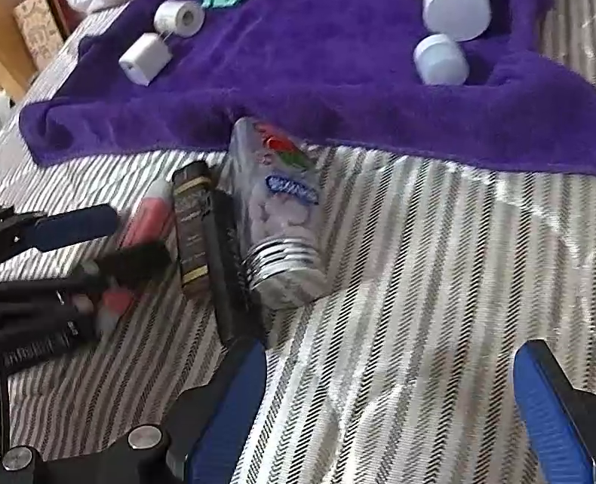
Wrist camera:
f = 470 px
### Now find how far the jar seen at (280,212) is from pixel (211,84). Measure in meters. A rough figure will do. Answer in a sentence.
Measured in 3D, the distance from pixel (211,84) to the jar seen at (280,212) is 0.15 meters.

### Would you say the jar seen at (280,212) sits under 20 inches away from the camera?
Yep.

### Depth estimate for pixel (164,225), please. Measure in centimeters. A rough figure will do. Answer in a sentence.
The distance from the camera to pixel (164,225) is 24 centimeters.

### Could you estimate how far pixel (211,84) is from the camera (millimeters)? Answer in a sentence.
The range from the camera to pixel (211,84) is 288 millimeters.

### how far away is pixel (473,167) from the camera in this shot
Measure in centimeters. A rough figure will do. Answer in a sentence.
Relative to the camera, pixel (473,167) sits at a depth of 19 centimeters.

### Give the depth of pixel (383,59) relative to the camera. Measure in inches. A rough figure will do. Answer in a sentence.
Measured from the camera, pixel (383,59) is 9 inches away.

